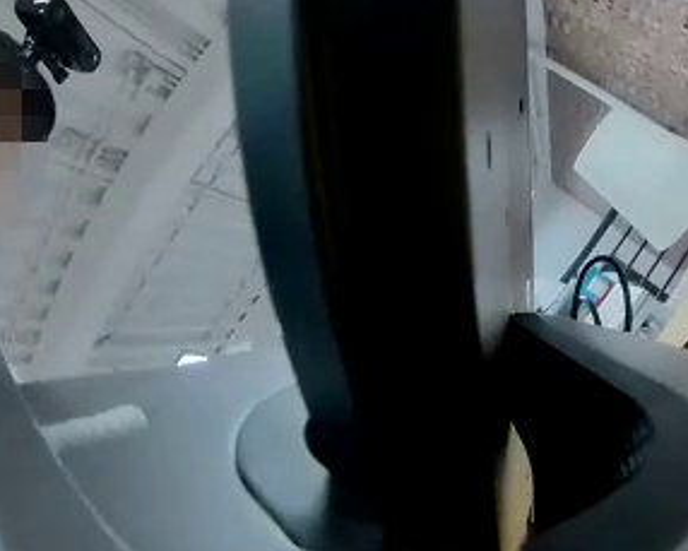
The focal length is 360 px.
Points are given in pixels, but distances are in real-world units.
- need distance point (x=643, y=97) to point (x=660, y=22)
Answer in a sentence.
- A string stretched from point (x=643, y=97) to point (x=660, y=22) would measure 0.94 metres.
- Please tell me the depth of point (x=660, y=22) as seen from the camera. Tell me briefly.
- Along the camera's viewing axis, point (x=660, y=22) is 1.19 metres out.
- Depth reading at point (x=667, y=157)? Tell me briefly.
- The camera is separated from point (x=667, y=157) by 0.31 metres.
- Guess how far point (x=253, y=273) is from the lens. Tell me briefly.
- Point (x=253, y=273) is at a depth of 3.59 metres.
